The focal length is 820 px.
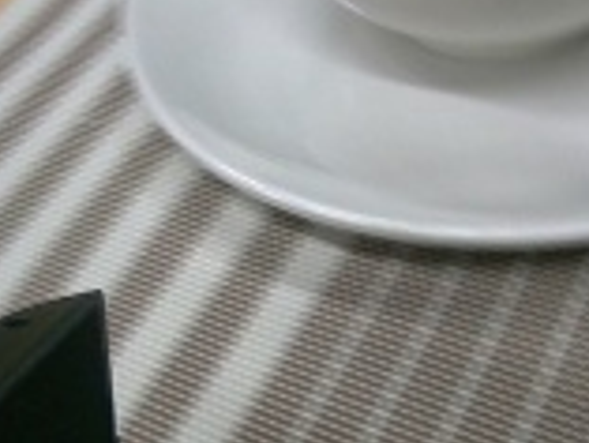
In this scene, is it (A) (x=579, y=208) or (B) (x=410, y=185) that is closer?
(A) (x=579, y=208)

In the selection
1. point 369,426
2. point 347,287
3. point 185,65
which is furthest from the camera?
point 185,65

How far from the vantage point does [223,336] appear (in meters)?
0.173

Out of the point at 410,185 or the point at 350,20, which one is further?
the point at 350,20

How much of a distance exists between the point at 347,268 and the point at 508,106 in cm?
5.7

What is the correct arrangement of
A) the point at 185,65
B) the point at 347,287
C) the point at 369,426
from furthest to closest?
the point at 185,65 > the point at 347,287 > the point at 369,426

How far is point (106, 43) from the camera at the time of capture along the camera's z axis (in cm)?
25.0

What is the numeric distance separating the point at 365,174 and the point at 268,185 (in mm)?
24

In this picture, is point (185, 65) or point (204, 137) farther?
point (185, 65)

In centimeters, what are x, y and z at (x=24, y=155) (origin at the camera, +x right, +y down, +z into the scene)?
(-7.1, -1.7, 22.5)

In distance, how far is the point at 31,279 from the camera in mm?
195

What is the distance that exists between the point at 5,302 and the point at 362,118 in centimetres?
9.4

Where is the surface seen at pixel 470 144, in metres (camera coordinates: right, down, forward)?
(0.041, -0.018, 0.189)

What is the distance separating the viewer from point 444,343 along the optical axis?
159 mm

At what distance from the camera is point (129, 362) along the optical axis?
0.174m

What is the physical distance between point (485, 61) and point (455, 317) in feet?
0.239

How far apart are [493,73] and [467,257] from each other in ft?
0.182

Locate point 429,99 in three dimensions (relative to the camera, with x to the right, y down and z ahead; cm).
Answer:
(3.3, -2.9, 20.1)

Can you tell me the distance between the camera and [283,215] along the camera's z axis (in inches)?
7.53

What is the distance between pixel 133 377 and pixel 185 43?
92 millimetres

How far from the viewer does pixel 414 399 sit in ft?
0.501

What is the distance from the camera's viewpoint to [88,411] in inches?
3.46

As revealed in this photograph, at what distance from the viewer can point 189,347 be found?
0.566 feet
